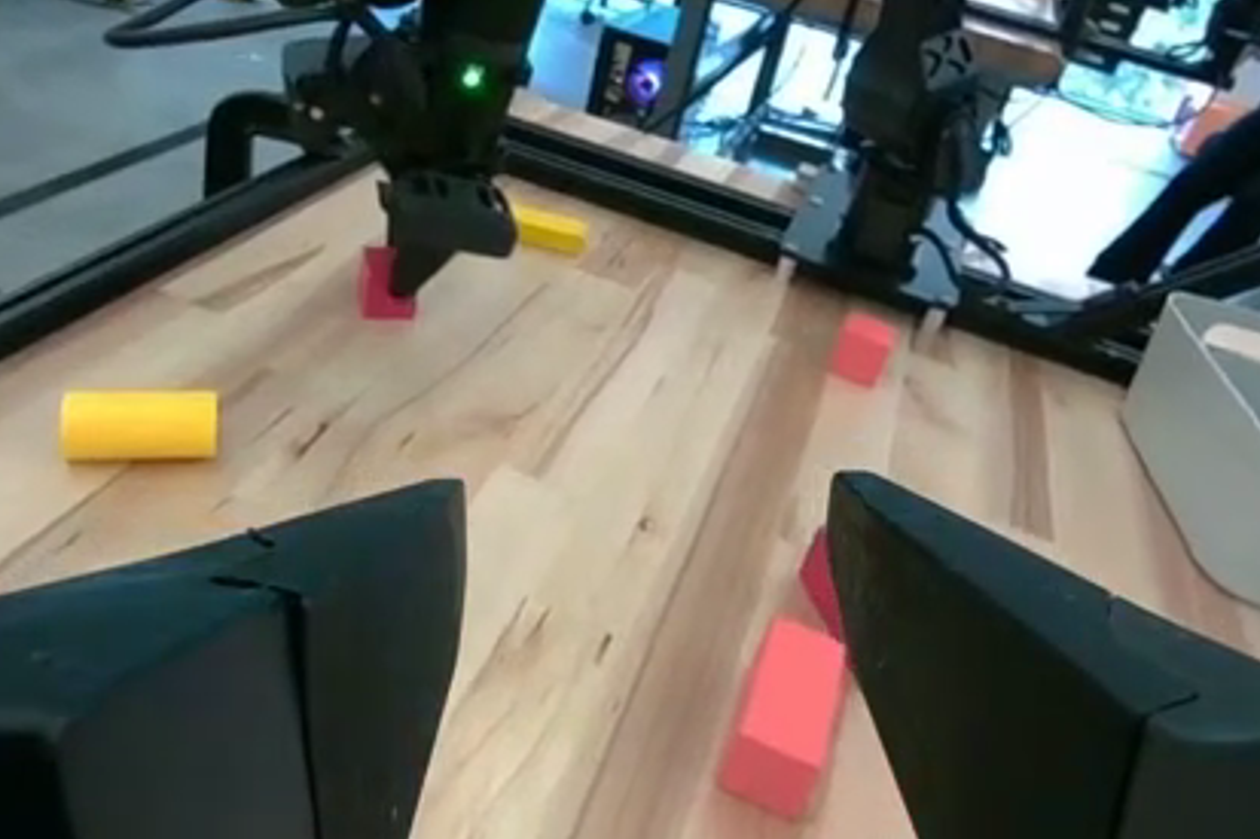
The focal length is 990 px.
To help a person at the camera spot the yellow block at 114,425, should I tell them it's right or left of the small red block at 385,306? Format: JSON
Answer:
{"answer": "left"}
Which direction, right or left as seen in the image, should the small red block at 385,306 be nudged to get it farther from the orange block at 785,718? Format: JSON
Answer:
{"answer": "left"}
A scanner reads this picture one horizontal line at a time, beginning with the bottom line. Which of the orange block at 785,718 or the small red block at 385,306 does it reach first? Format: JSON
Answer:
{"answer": "the orange block"}
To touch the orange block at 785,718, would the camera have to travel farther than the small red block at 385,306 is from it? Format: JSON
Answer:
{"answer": "no"}
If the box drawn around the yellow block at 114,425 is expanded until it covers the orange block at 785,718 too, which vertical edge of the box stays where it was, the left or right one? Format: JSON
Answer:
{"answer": "left"}
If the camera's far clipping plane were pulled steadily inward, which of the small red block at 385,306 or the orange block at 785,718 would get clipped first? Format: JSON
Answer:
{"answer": "the small red block"}
